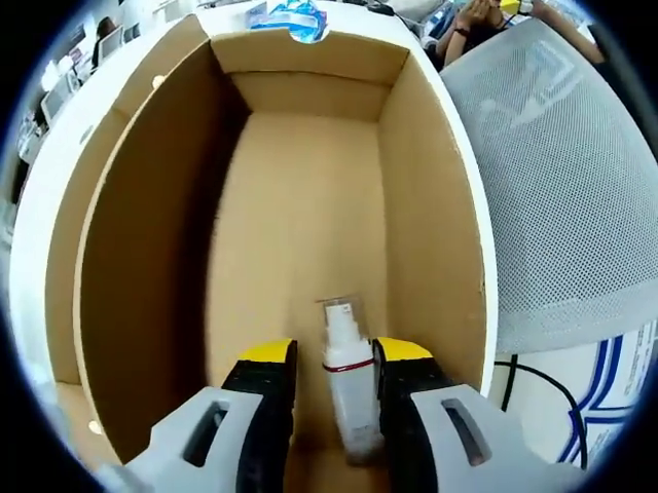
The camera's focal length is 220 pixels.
> I want to know how far the surface at (346, 61) is from the camera. I need it in cm. Round it.
12
> I want to know how far the open cardboard shoe box at pixel (308, 205) is from the camera. I need it in cm. Round it.
16
> I want to know how far the surface at (206, 85) is from the camera. I need it in cm. Round it.
10
> I want to know how far the surface at (229, 385) is from the camera. I need it in cm. Round it.
6
